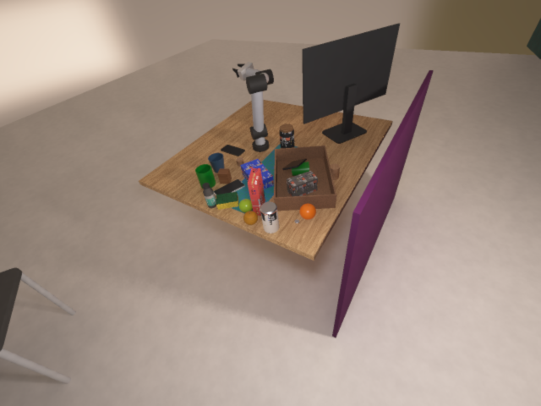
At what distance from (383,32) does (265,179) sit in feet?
3.030

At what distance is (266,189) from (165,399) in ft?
3.516

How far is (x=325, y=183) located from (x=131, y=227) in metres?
1.555

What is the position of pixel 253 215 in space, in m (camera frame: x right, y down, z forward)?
(-0.071, 0.050, 1.091)

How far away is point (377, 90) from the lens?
1509mm

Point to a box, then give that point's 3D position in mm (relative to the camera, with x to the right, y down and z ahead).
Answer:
(256, 189), at (-55, -52, 1054)

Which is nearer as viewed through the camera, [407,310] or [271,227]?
[271,227]

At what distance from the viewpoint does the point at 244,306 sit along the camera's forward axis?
149.6cm

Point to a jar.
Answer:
(286, 136)

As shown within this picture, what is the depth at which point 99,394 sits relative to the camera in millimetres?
1255

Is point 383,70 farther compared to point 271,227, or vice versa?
point 383,70

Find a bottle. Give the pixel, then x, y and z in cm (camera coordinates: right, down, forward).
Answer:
[209,195], at (-26.9, -3.2, 116.9)

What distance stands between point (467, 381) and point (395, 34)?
5.414ft

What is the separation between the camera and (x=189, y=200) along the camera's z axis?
1274 mm

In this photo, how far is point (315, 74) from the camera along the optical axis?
1255 millimetres

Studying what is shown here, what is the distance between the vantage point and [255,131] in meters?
1.441

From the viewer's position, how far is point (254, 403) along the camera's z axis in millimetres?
1172

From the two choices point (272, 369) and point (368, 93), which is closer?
point (272, 369)

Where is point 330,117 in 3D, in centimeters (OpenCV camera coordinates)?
(38.7, -55.2, 173.0)

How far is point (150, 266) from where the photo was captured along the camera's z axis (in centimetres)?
175.5
